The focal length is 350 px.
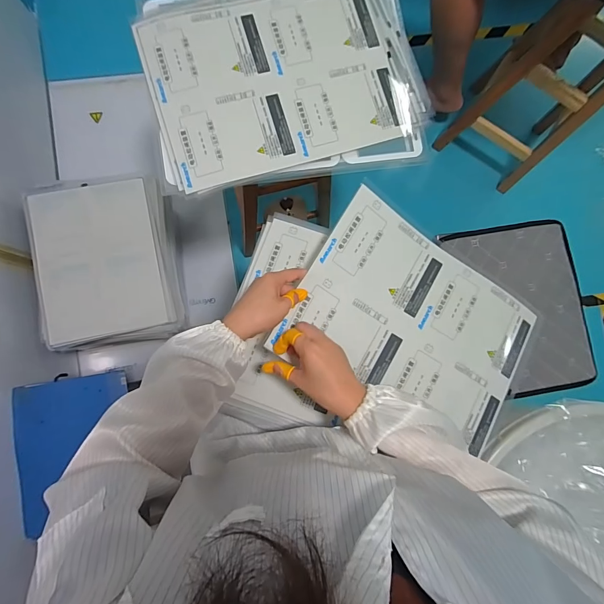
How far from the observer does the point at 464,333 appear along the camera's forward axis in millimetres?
555

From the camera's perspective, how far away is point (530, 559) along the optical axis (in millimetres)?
254

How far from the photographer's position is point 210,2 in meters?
0.559

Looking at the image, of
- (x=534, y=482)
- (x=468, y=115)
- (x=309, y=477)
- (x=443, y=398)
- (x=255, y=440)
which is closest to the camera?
(x=309, y=477)

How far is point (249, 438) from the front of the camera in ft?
1.571

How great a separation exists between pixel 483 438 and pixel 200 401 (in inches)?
16.66

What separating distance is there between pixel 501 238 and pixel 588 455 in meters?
0.419

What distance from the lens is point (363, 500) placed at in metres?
0.270

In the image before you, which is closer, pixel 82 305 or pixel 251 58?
pixel 251 58

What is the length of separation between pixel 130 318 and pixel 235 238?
44.6cm

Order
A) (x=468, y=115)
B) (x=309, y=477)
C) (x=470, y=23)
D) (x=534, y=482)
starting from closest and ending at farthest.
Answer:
(x=309, y=477) → (x=534, y=482) → (x=470, y=23) → (x=468, y=115)

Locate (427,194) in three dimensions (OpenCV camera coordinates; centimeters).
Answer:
(48.2, -41.0, 135.8)

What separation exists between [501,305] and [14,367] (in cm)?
104.6

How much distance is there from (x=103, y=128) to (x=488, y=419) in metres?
1.420

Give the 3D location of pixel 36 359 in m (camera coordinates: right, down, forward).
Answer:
(-0.684, 0.148, 0.912)

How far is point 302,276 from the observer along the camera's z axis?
0.498 metres

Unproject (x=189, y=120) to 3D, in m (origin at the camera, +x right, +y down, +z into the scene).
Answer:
(-0.174, -0.280, 0.549)

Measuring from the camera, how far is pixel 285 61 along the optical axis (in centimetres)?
56.6

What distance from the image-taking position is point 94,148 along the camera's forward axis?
1.239 metres

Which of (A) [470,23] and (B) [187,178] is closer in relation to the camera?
(B) [187,178]

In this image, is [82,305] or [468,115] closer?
[82,305]

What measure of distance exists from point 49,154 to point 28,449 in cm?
92.0

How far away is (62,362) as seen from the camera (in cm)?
102.3
